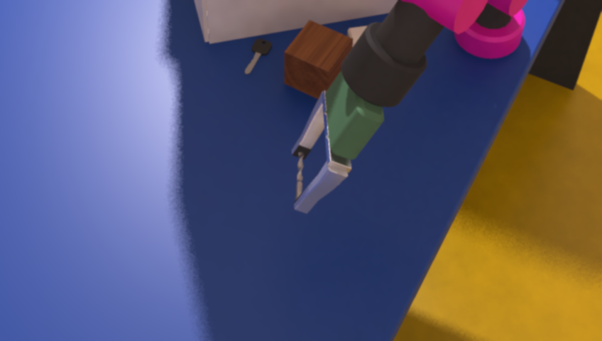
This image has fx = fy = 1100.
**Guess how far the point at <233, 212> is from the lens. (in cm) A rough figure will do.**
113 centimeters

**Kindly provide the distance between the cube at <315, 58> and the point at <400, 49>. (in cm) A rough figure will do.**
27 centimeters

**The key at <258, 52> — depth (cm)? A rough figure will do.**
125 centimeters

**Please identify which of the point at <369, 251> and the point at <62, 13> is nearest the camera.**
The point at <369, 251>

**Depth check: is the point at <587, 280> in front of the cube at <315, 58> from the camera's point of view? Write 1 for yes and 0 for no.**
0

